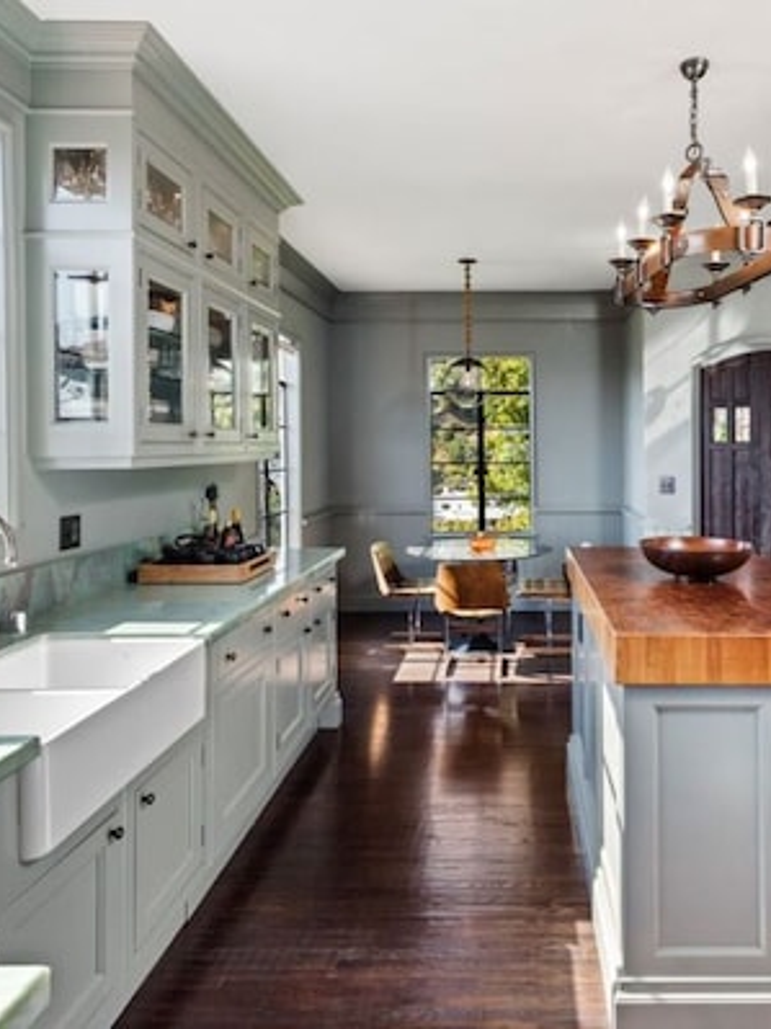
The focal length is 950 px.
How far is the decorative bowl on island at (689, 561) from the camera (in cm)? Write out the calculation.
Endpoints: (641, 552), (753, 552)
Physical span ≈ 36.3 cm
Apparent span = 753 - 641 = 112 px
Distance from the camera = focal length · physical span / apparent span = 950 · 36.3 / 112 = 307.9 cm
